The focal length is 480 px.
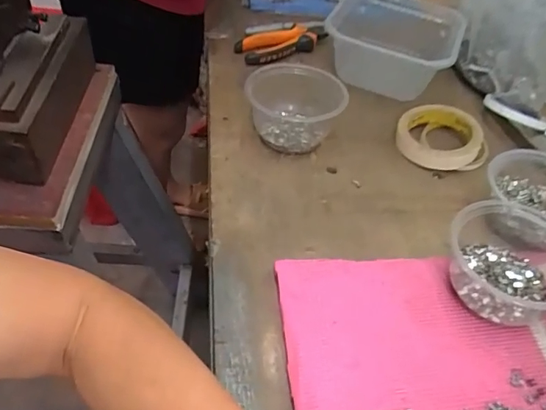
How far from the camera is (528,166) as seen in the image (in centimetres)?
51.2

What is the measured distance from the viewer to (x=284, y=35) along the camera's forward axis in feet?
2.296

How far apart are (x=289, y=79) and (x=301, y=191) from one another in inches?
5.38

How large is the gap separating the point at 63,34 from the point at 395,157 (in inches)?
17.54

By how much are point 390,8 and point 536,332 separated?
1.666 ft

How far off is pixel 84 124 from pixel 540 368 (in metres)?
0.562

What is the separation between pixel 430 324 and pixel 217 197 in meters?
0.238

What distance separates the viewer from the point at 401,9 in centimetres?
71.2

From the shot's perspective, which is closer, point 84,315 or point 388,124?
point 84,315

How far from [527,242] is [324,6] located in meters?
0.537

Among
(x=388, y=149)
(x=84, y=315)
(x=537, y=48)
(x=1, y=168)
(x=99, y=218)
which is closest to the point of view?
(x=84, y=315)

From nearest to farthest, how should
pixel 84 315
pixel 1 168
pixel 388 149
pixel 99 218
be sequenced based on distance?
1. pixel 84 315
2. pixel 1 168
3. pixel 388 149
4. pixel 99 218

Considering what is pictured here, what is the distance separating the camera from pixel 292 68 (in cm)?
56.7

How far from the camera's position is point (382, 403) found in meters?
0.369

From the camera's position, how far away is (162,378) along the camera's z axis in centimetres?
29.6

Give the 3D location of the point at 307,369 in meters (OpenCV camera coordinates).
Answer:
(0.028, 0.131, 0.383)

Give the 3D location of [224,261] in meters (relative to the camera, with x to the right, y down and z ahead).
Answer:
(-0.046, 0.054, 0.459)

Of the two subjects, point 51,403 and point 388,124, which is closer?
point 388,124

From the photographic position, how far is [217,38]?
28.22 inches

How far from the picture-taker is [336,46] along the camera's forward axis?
2.026 ft

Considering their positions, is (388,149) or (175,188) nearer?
(388,149)

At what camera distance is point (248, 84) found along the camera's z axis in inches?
21.75

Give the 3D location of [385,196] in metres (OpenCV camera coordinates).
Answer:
(0.124, -0.009, 0.531)
